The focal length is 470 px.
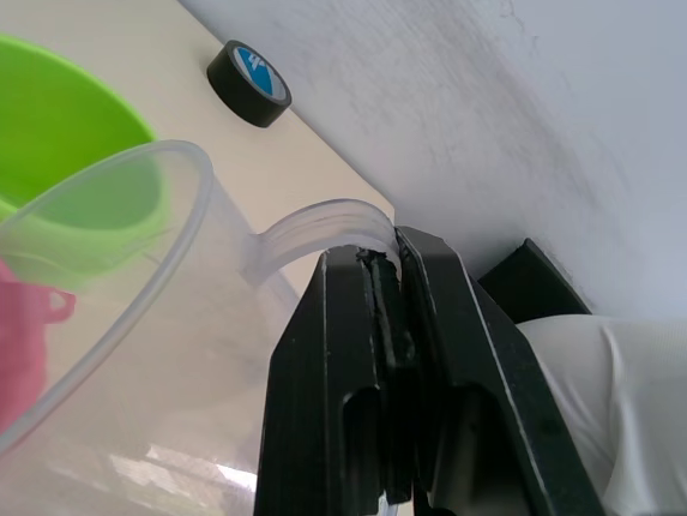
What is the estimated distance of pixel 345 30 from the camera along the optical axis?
0.656 metres

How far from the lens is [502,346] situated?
0.063m

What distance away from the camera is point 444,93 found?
70.1 centimetres

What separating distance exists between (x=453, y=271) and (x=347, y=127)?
700 mm

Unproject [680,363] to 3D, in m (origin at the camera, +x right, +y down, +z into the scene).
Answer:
(0.443, 0.138, 0.615)

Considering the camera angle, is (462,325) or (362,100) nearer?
(462,325)

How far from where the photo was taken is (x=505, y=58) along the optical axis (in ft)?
2.178

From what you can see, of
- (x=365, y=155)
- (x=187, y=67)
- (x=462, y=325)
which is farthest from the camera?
(x=365, y=155)

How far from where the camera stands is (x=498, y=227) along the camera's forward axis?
2.747ft

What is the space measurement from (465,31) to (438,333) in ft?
2.245

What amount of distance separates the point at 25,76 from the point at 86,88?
29 mm

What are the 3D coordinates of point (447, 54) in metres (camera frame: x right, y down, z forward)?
(0.147, -0.286, 0.667)

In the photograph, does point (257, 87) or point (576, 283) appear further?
point (576, 283)

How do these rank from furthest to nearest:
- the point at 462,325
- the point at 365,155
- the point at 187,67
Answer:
the point at 365,155, the point at 187,67, the point at 462,325

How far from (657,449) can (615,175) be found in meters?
0.417

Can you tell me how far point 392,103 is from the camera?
2.344ft

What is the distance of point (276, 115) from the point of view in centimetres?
60.4

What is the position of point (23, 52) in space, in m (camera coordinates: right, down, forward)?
(-0.162, -0.104, 0.238)

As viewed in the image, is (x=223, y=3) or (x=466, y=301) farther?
(x=223, y=3)

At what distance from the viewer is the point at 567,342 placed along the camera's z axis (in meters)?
0.714

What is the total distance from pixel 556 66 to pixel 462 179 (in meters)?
0.212

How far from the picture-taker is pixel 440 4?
24.77 inches

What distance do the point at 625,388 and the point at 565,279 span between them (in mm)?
307
